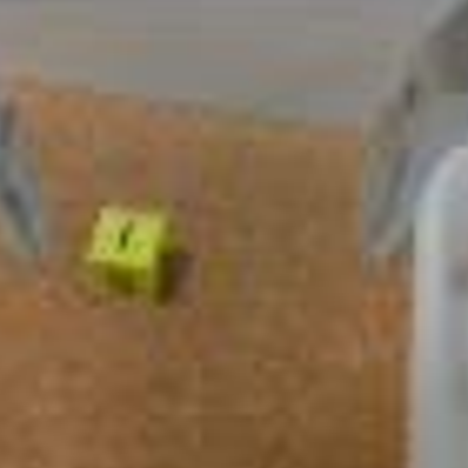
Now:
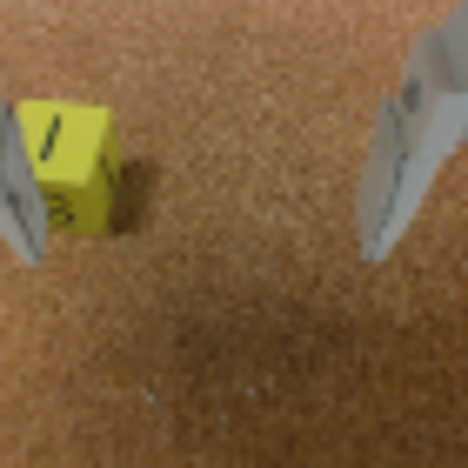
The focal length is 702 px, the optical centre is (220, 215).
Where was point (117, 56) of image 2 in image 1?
[158, 176]
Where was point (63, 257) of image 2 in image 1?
[125, 316]
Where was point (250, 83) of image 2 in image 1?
[254, 198]
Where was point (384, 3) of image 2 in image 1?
[347, 145]
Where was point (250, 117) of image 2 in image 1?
[253, 223]
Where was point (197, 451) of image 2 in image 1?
[219, 448]
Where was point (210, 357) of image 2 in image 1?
[228, 386]
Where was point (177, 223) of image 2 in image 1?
[202, 295]
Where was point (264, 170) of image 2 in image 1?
[263, 261]
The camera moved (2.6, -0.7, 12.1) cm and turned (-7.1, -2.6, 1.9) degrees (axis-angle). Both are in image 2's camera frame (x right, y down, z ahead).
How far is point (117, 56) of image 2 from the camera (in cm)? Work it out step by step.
Same point in image 1: (158, 176)
Lens distortion: small
With the camera's turn undone = (158, 176) rotated by (7.1, 2.6, -1.9) degrees = (187, 90)
Shift in x = 187 - 117 = 70 px
Pixels from centre = 187 - 220 = -33 px
Depth = (focal length * move right - pixels from centre * move ahead) / shift = (702 * 2.6 - (-33) * 12.1) / 70 = (1825.2 - (-399.3)) / 70 = 2224.5 / 70 = 31.8 cm
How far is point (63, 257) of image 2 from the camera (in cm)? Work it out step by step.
Same point in image 1: (125, 316)
Lens distortion: small
With the camera's turn undone = (125, 316) rotated by (7.1, 2.6, -1.9) degrees = (160, 231)
Shift in x = 160 - 63 = 97 px
Pixels from centre = 160 - 220 = -60 px
Depth = (focal length * move right - pixels from centre * move ahead) / shift = (702 * 2.6 - (-60) * 12.1) / 97 = (1825.2 - (-726)) / 97 = 2551.2 / 97 = 26.3 cm
